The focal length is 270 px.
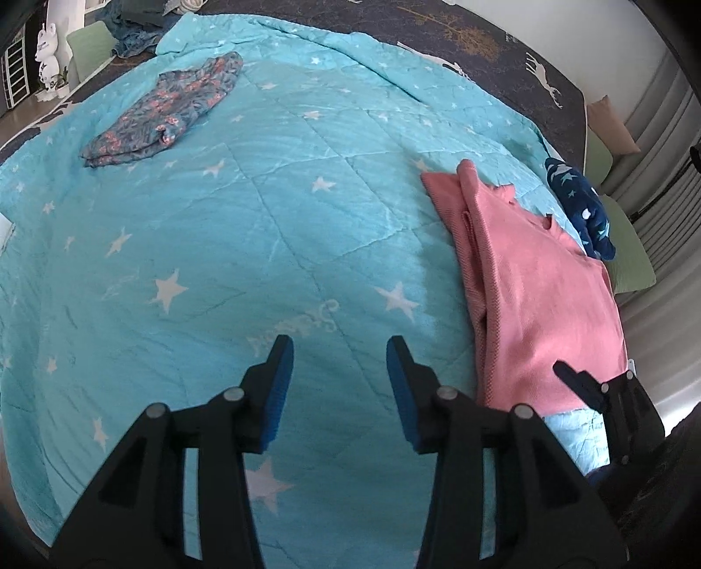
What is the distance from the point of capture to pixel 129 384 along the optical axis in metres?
0.11

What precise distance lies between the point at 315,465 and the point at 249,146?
0.27 metres

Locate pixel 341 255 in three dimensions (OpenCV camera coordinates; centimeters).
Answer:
(0.1, -1.4, 17.6)

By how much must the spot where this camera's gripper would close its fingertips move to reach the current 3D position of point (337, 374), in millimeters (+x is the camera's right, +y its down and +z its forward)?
(-1, 16, 4)

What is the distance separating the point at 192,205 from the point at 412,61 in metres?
0.79

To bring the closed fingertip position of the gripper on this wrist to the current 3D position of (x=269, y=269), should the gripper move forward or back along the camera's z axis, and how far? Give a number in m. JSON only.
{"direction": "forward", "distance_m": 0.028}

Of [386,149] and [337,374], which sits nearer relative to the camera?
[337,374]

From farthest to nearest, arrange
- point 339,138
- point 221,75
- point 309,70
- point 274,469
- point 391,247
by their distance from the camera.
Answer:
point 309,70, point 221,75, point 339,138, point 391,247, point 274,469

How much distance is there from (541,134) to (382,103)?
82.1 centimetres

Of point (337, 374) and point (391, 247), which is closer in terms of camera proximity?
point (337, 374)

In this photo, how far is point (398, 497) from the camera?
10.6cm

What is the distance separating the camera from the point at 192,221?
174mm

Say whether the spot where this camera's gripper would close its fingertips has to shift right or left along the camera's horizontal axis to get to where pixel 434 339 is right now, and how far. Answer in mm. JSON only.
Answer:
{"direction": "right", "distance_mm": 61}

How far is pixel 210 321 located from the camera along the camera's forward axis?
0.443 feet

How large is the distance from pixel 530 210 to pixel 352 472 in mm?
406

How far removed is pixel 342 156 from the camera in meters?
0.24

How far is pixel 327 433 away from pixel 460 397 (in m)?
0.07

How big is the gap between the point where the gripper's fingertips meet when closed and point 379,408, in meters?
0.04

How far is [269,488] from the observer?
95 mm

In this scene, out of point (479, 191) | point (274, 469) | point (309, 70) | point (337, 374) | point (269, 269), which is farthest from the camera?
point (309, 70)

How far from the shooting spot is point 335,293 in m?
0.16

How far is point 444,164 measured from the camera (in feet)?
0.97

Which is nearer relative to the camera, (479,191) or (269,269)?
(269,269)

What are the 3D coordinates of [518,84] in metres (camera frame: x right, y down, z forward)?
(0.708, -0.765, 0.682)

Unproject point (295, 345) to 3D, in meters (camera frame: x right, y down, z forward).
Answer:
(-0.023, 0.036, 0.137)

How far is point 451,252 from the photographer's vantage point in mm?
206

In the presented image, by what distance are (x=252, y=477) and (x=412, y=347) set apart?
0.380ft
